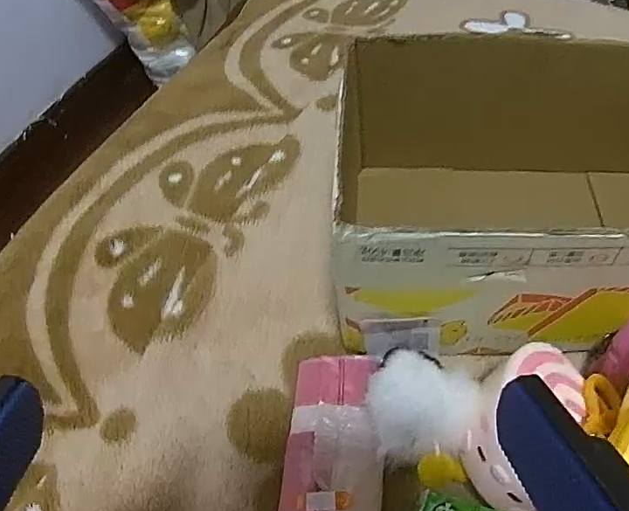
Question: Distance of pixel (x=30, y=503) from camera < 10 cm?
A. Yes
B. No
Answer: B

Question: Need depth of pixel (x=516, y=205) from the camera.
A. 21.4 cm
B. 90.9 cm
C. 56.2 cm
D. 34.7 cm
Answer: D

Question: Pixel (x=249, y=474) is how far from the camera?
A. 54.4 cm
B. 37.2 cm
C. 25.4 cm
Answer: C

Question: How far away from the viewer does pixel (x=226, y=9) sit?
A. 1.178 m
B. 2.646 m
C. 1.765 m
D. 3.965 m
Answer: A

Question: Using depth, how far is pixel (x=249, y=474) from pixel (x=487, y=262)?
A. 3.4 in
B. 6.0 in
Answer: B

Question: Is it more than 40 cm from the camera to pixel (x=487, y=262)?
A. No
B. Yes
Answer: A

